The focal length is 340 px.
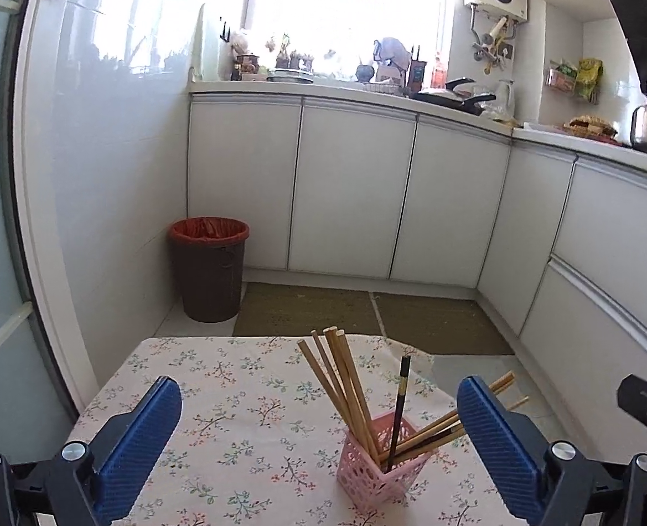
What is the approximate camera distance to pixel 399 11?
1439 millimetres

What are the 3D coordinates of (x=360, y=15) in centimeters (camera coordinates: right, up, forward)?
(19.3, 131.2, 145.2)

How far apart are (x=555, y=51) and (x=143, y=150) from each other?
1786 mm

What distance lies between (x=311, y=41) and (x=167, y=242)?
1.237 metres

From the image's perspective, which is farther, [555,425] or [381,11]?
[381,11]

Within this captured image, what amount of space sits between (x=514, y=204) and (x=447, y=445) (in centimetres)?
97.8

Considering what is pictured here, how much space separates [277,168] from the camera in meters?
1.137

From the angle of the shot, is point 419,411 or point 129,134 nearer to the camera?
point 419,411

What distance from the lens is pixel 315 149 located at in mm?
1115

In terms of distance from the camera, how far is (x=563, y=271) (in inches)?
32.00

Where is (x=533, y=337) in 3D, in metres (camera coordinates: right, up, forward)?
(0.673, -0.226, 0.923)

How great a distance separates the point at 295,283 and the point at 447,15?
160.0 centimetres

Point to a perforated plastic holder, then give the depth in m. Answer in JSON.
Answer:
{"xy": [373, 471], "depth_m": 0.279}

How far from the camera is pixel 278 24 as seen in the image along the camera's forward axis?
1449 mm

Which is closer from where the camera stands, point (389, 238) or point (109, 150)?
point (109, 150)

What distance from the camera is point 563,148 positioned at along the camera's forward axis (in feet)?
2.664

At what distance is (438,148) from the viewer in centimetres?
112.0

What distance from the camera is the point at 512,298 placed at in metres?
1.078
